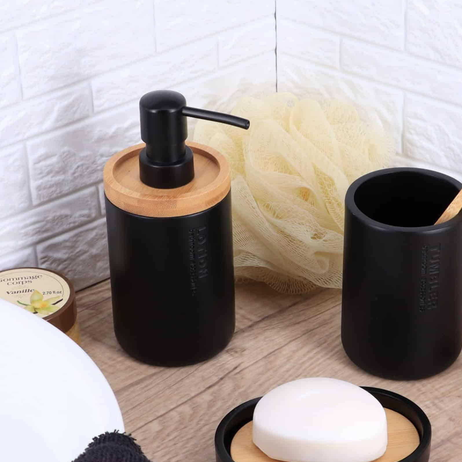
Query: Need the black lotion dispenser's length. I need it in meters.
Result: Roughly 0.156m at its longest.
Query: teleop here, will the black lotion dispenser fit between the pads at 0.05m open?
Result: no
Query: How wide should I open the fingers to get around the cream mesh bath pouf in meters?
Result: 0.121m
